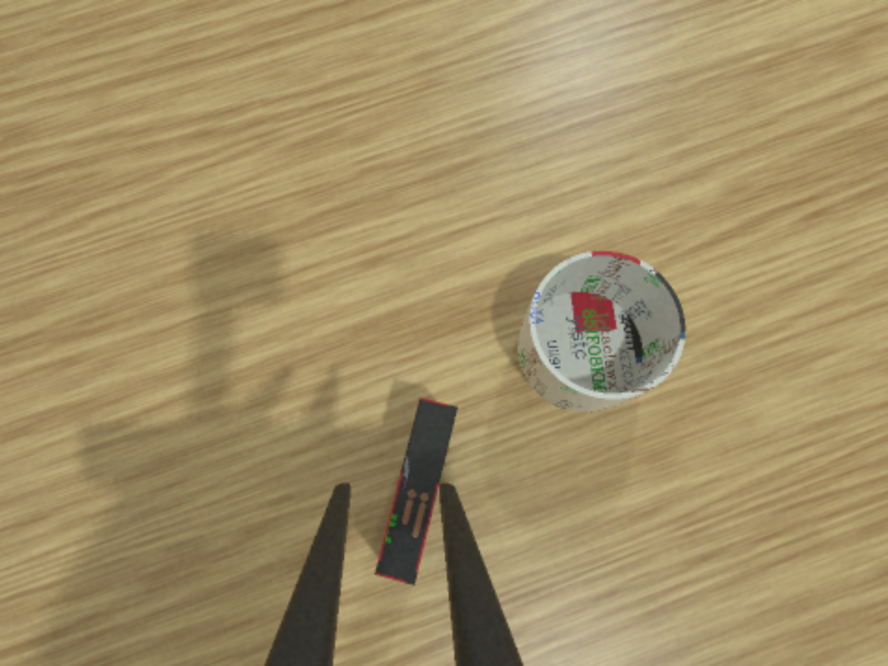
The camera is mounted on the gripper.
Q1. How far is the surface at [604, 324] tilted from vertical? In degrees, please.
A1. 90°

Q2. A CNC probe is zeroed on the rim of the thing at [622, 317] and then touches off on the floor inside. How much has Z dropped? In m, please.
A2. 0.038 meters

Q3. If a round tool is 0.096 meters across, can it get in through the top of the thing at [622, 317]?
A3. no

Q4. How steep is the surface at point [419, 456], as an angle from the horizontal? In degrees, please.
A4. 0°

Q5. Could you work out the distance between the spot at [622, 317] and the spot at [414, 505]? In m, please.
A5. 0.128 meters

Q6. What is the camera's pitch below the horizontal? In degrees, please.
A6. 74°

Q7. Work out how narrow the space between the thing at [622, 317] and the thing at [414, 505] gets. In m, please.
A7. 0.036 meters

